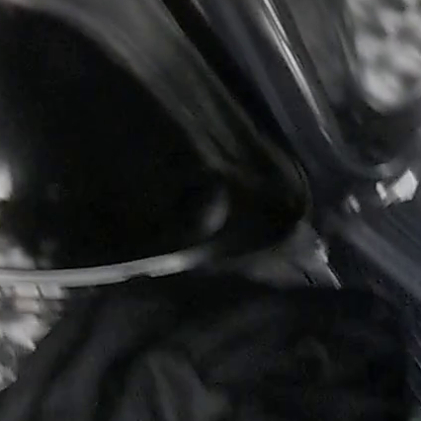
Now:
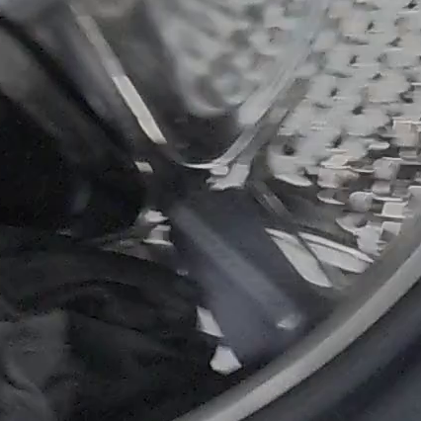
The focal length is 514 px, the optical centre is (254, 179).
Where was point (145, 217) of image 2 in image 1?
[301, 236]
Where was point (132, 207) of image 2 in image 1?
[283, 221]
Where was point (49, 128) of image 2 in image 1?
[188, 120]
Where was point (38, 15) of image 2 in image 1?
out of view
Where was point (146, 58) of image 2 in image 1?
[316, 25]
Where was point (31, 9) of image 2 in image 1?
out of view
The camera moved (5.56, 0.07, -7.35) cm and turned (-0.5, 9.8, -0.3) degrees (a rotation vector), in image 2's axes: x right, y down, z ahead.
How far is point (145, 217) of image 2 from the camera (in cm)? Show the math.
Same point in image 1: (301, 236)
Lens distortion: small
Corrected for the turn = (301, 236) rotated by (0.5, -9.8, 0.3) degrees = (213, 231)
Parallax in x = 213 - 145 = 68 px
Pixels from centre = 213 - 254 = -41 px
Depth = (focal length · move right - pixels from centre · move ahead) / parallax = (514 · 5.56 - (-41) · (-7.35)) / 68 = (2857.84 - 301.35) / 68 = 2556.49 / 68 = 37.6 cm
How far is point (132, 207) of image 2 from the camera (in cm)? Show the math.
Same point in image 1: (283, 221)
Lens distortion: small
Corrected for the turn = (283, 221) rotated by (0.5, -9.8, 0.3) degrees = (195, 217)
Parallax in x = 195 - 132 = 63 px
Pixels from centre = 195 - 254 = -59 px
Depth = (focal length · move right - pixels from centre · move ahead) / parallax = (514 · 5.56 - (-59) · (-7.35)) / 63 = (2857.84 - 433.65) / 63 = 2424.19 / 63 = 38.5 cm
